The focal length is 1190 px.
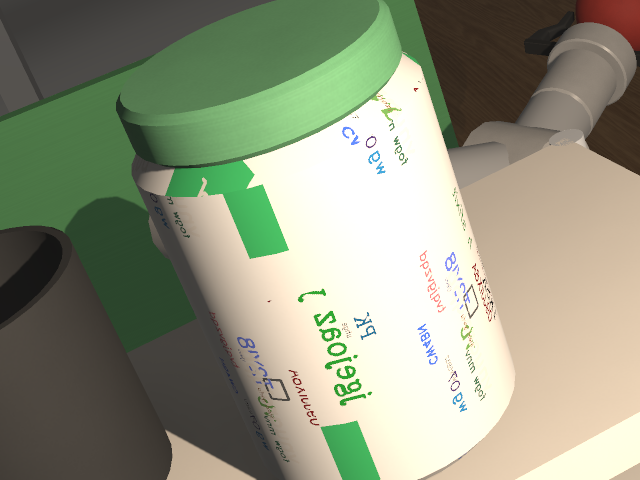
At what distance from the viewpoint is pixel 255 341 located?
1.008 ft

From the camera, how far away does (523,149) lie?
88.8 centimetres

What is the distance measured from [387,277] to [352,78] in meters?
0.05

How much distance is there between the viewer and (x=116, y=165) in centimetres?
129.9

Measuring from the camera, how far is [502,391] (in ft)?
1.10

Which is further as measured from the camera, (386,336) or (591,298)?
(591,298)

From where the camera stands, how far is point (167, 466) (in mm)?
374

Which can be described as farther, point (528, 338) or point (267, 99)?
point (528, 338)

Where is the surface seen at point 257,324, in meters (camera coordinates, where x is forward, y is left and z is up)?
(0.303, 0.016, -0.022)

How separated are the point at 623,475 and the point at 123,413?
24.2 cm

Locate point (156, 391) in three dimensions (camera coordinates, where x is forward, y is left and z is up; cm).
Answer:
(41.9, 5.8, -5.3)

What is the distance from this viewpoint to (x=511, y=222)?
17.25 inches

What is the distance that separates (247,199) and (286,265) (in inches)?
0.79

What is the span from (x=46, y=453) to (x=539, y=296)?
0.541 ft

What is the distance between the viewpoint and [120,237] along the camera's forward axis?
4.375 ft

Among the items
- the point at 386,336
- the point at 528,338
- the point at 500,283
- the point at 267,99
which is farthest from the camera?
the point at 500,283

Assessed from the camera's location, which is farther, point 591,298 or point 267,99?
point 591,298

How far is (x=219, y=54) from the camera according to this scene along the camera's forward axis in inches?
12.21

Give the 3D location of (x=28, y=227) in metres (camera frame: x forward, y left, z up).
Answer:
(0.375, 0.092, 0.004)

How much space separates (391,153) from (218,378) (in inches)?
5.94

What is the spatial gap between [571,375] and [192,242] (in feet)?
0.41

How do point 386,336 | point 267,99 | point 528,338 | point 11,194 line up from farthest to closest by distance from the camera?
point 11,194, point 528,338, point 386,336, point 267,99

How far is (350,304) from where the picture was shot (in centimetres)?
29.7
